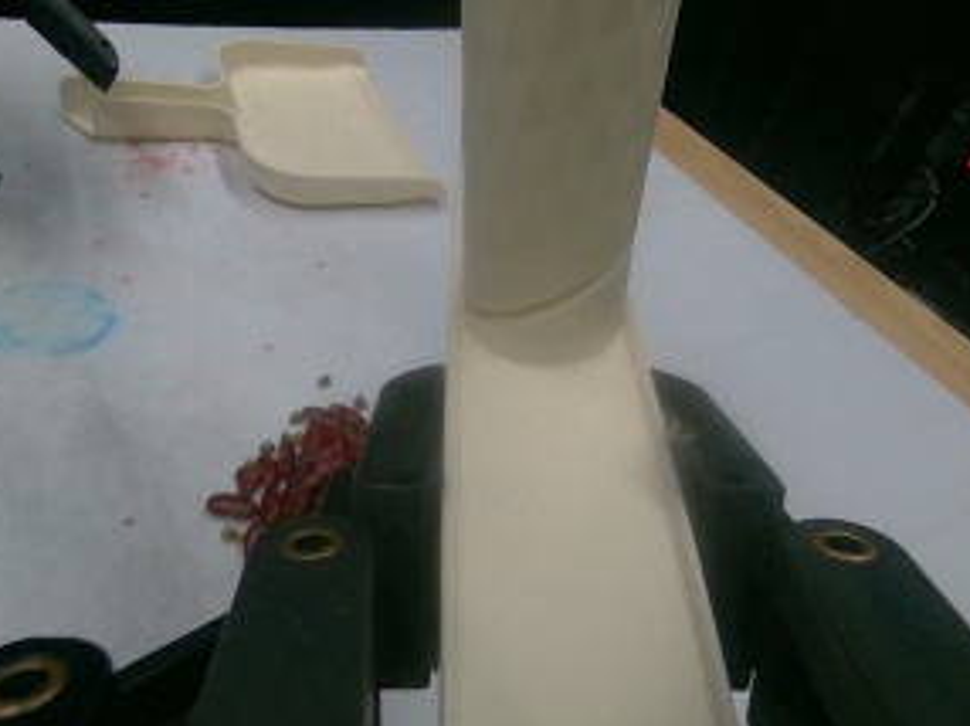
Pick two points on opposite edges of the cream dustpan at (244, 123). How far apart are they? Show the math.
Physical span ≈ 17.9 cm
Opposite edges: (72, 123), (395, 123)
Span in pixels = 395 − 72 = 323 px
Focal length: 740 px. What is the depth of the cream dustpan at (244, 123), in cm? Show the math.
Depth = focal length × physical span ÷ span in pixels = 740 × 17.9 ÷ 323 = 41.0 cm
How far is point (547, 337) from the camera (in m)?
0.099
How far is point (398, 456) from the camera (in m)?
0.085
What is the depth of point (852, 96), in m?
1.424
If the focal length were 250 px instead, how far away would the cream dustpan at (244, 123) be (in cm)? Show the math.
Depth = focal length × physical span ÷ span in pixels = 250 × 17.9 ÷ 323 = 13.9 cm
